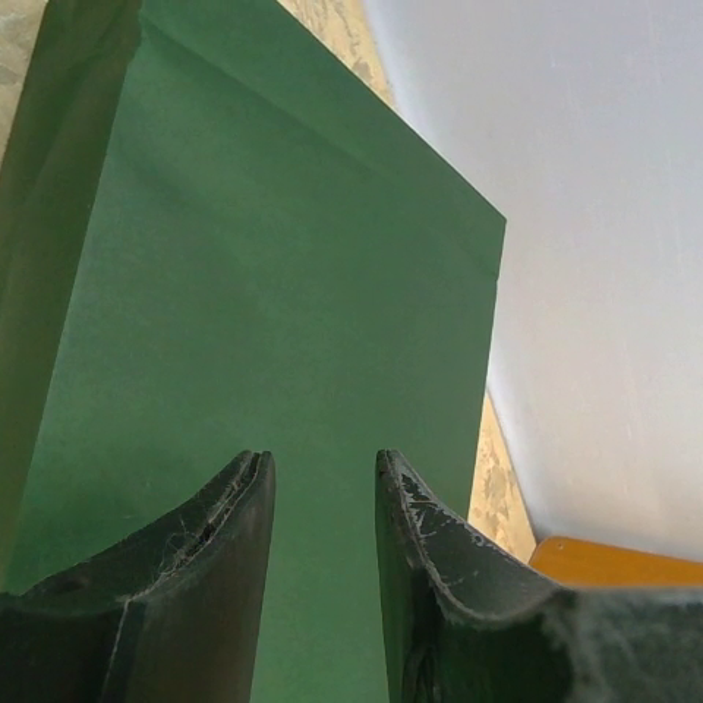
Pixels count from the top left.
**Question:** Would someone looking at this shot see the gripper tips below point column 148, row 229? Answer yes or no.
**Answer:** Yes

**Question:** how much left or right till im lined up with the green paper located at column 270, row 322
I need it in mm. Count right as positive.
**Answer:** -22

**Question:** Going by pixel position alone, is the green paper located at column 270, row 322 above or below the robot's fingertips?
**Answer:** Above

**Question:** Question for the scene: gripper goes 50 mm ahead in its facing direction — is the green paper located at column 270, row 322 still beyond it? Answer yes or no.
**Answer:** Yes

